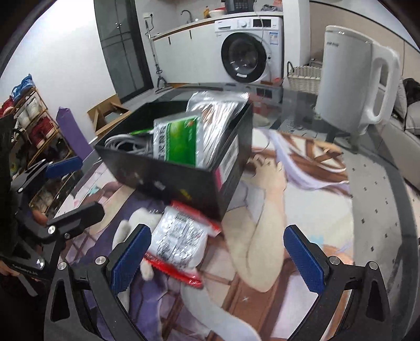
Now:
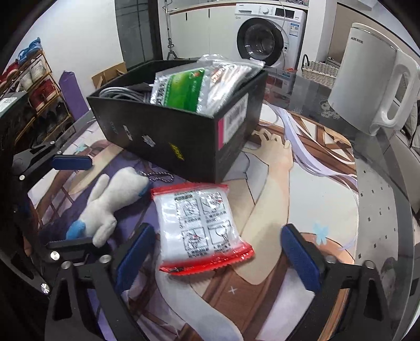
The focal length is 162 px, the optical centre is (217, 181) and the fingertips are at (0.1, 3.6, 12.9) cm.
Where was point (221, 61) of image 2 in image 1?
[210, 99]
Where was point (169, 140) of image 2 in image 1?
[177, 185]
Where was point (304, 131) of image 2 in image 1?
[295, 149]
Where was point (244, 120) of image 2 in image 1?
[238, 156]
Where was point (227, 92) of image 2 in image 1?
[219, 133]
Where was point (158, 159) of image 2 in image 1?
[169, 198]
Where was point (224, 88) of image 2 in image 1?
[216, 129]
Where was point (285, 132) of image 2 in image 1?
[277, 155]
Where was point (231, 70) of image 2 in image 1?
[220, 110]
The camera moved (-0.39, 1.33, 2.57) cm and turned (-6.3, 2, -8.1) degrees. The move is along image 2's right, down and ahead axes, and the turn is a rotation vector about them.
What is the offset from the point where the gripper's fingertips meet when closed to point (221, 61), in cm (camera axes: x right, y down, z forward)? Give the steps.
Same point in image 1: (210, 99)
Lens distortion: too large to triangulate
Depth by eye ≈ 14.4 cm
Right of the camera ≈ 0.4 cm
Down from the camera ≈ -13.5 cm
Offset = (right, down, depth) − fingertips = (0.4, -13.5, 14.4) − (0.1, 3.6, 12.9) = (0.3, -17.1, 1.5) cm
Between the fingers? no
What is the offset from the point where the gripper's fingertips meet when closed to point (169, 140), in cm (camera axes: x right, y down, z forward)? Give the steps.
Same point in image 1: (177, 185)
Lens distortion: too large to triangulate
Depth by eye ≈ 11.0 cm
Right of the camera ≈ -3.5 cm
Down from the camera ≈ -3.0 cm
Offset = (right, down, depth) − fingertips = (-3.5, -3.0, 11.0) − (0.1, 3.6, 12.9) = (-3.6, -6.6, -1.9) cm
Between the fingers? no
